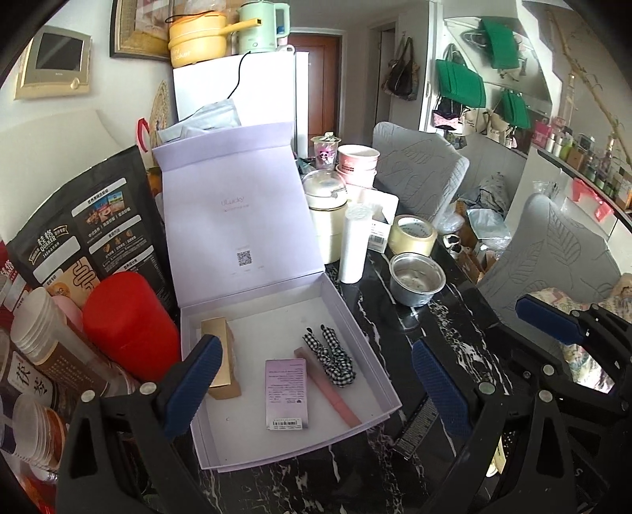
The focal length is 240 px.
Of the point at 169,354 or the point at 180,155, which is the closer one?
the point at 169,354

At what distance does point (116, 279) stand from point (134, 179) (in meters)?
0.127

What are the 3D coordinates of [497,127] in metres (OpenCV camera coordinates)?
(1.704, -1.309, 1.480)

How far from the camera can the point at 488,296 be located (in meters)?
0.508

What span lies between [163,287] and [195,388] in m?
0.296

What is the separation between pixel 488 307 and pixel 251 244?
1.458 ft

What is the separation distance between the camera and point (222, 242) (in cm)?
32.9

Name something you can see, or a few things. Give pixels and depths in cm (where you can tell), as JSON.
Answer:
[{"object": "gold rectangular carton", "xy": [228, 356]}, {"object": "black marble-patterned table", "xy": [399, 328], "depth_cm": 35.5}, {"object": "black-and-white checked fabric hair tie", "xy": [330, 356]}, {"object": "flat lilac printed packet", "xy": [285, 390], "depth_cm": 26.4}, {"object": "open lilac cardboard gift box", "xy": [348, 312], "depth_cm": 31.3}, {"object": "slim pink tube", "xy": [328, 386], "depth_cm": 27.6}]

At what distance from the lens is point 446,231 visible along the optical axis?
1640mm

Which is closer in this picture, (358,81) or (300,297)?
(300,297)

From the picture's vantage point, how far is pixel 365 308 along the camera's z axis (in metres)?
0.385

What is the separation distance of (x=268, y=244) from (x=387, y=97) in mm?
2764

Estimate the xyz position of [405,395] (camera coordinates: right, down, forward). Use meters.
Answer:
(0.122, 0.170, 0.275)

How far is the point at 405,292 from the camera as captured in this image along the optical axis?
0.351 meters

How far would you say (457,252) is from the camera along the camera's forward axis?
1.569m

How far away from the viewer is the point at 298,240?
356 millimetres

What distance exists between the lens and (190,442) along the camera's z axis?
21.5 centimetres

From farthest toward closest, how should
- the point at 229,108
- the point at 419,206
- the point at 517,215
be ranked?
the point at 517,215 → the point at 419,206 → the point at 229,108
